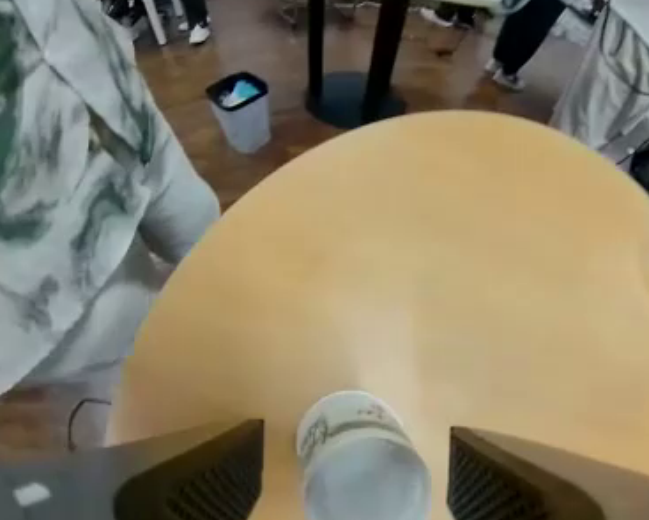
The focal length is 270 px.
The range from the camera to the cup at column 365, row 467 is 83 millimeters.
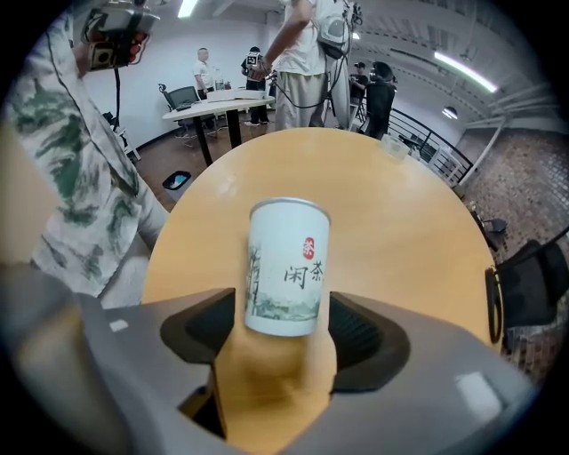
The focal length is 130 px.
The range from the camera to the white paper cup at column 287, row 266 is 83 millimeters.
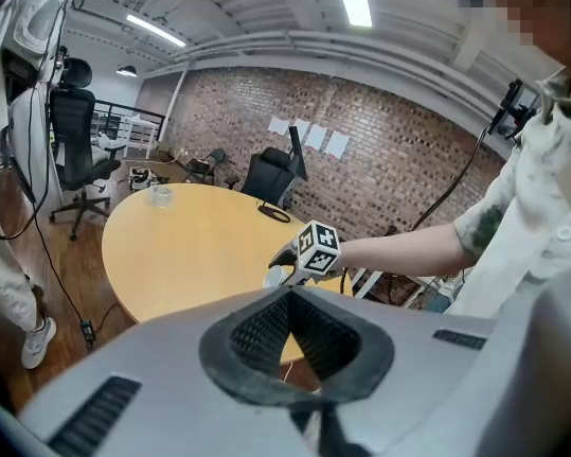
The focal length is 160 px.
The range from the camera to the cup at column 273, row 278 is 423 millimeters.
